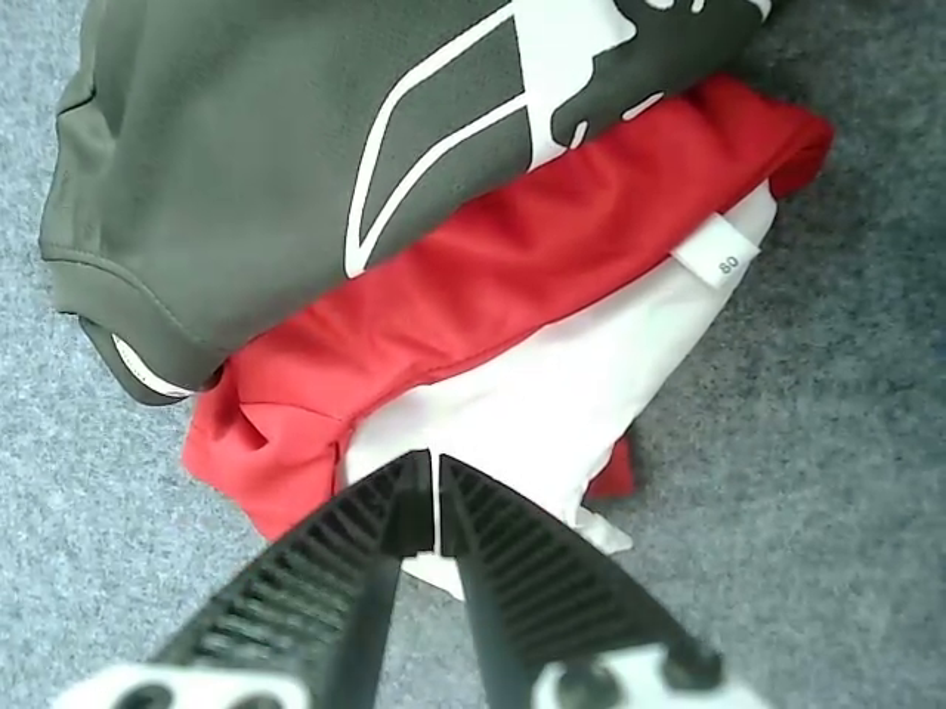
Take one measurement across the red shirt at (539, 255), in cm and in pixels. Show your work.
Physical size ≈ 22.7 cm
Opposite edges: (202, 481), (774, 99)
Size in the image = √((774 - 202)² + (481 - 99)²) = 688 px
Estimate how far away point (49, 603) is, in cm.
29.5
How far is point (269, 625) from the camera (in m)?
0.085
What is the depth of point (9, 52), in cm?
26.8
